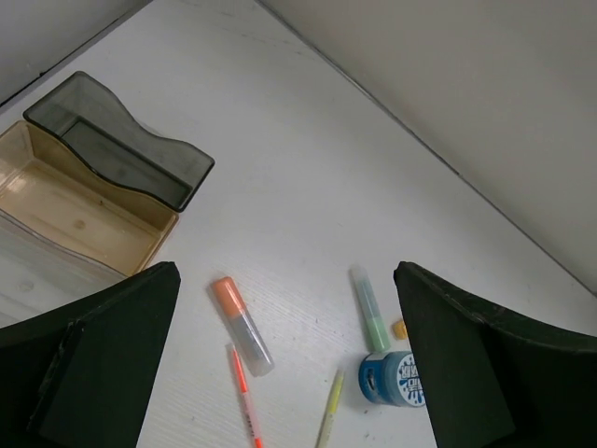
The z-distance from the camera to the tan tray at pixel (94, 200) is 15.0 inches.
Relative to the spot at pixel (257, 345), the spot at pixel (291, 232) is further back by 2.9 inches.
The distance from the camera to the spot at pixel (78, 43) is 17.6 inches.
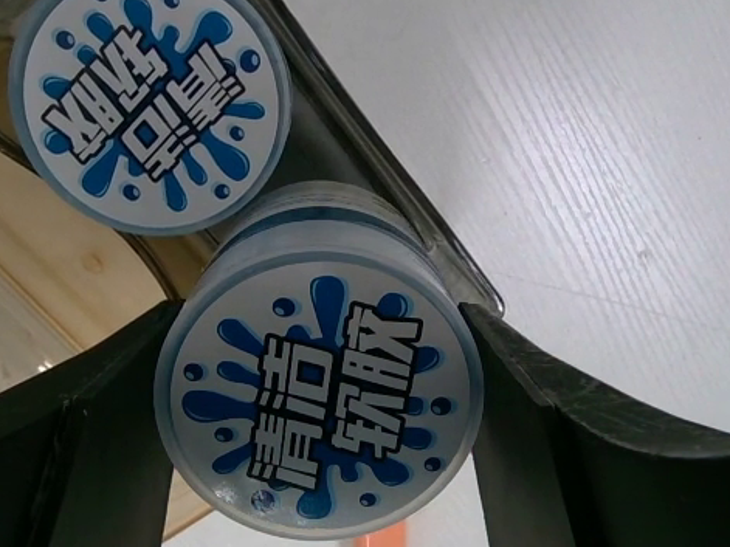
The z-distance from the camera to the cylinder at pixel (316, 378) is 4.5 inches.
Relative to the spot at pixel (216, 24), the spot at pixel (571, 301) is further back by 4.5 inches.
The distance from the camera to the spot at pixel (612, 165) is 9.0 inches.
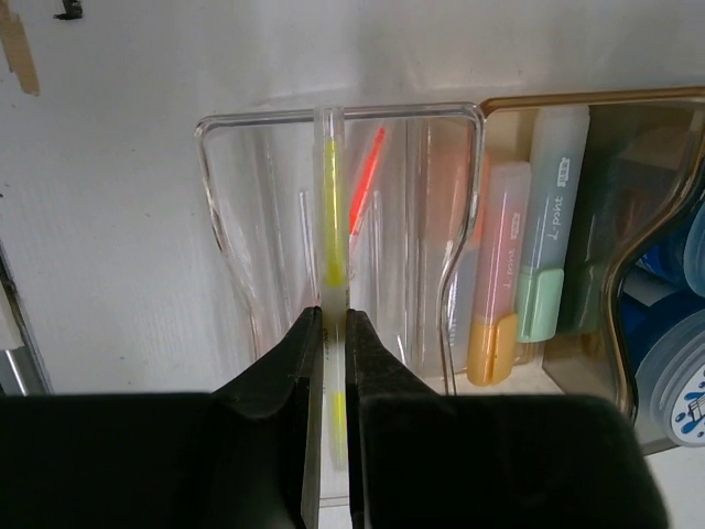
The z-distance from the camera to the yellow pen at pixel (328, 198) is 5.2 inches.
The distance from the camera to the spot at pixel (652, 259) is 7.1 inches.
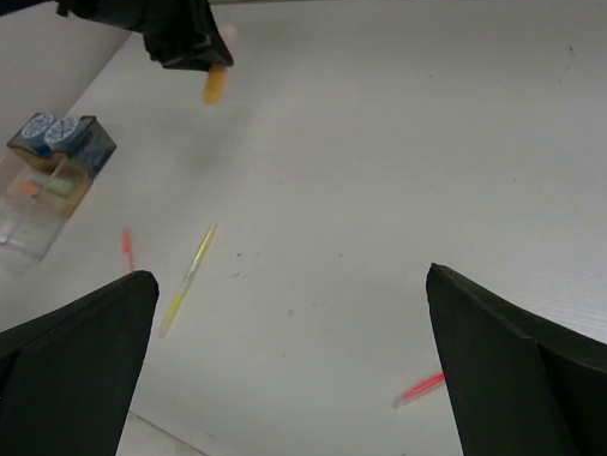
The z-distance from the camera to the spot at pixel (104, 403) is 4.6 inches.
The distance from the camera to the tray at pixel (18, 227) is 27.0 inches.
